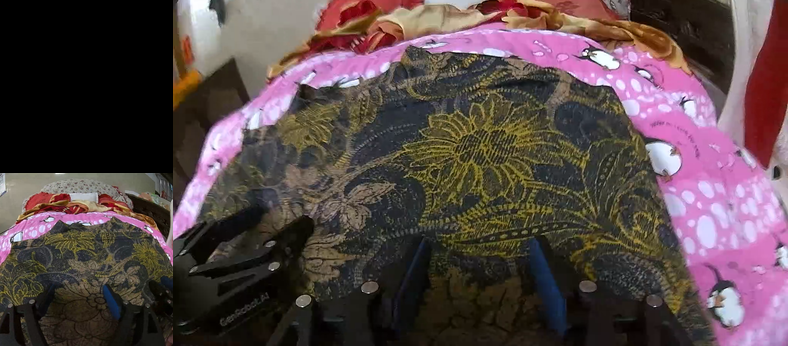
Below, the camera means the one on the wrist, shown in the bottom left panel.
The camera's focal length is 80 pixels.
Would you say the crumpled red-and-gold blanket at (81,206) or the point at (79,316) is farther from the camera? It's the crumpled red-and-gold blanket at (81,206).
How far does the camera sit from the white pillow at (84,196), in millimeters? It's about 590 millimeters away.
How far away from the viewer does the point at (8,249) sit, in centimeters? The point at (8,249) sits about 14.5 centimeters away.
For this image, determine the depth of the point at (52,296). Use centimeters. 8.7 centimeters from the camera.
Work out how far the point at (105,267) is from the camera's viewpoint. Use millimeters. 131 millimeters, roughly.
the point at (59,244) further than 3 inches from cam yes
